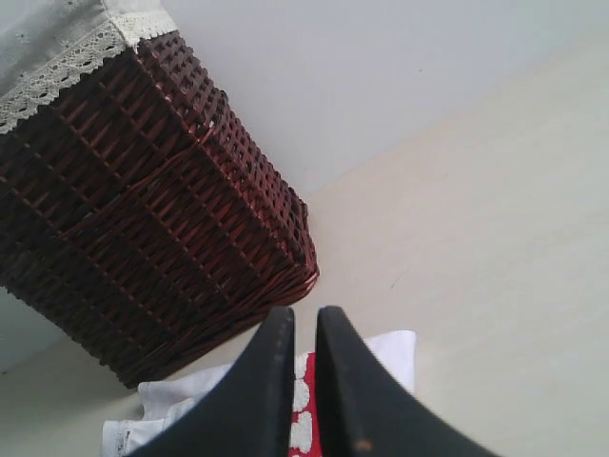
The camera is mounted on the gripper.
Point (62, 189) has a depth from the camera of 45 cm.
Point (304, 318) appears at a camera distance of 49 cm.
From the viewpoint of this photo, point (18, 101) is 41 cm away.
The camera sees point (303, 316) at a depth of 50 cm.
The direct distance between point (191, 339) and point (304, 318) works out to 14 cm.
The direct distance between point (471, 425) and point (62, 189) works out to 40 cm.
